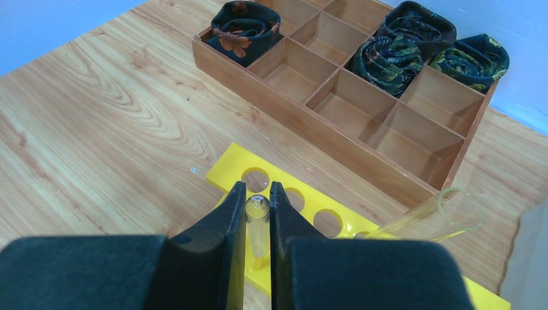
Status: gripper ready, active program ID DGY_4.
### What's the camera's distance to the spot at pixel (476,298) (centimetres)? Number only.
18.6

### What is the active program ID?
The active program ID is DGY_4.

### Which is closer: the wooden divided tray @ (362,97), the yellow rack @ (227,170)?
yellow rack

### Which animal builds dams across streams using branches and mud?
A beaver.

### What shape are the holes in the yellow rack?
The holes are round.

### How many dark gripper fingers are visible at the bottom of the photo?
There are two gripper fingers.

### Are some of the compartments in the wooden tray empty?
Yes, some are empty.

